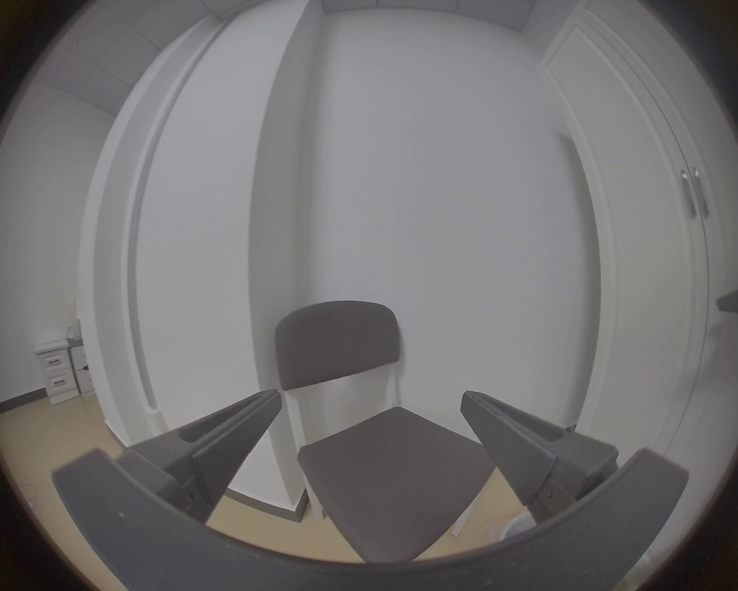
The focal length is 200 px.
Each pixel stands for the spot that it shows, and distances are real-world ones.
As the crow flies, the spot at pixel (464, 271) to the spot at pixel (326, 200) is 21.8 inches.
The depth of the spot at pixel (326, 200) is 26.7 inches.
The estimated depth of the spot at pixel (376, 124) from the camera is 25.3 inches.
Measured from the camera, the spot at pixel (464, 311) is 26.1 inches away.
In this image, the depth of the spot at pixel (495, 197) is roughly 24.5 inches.
The spot at pixel (349, 214) lies at roughly 26.6 inches from the camera.
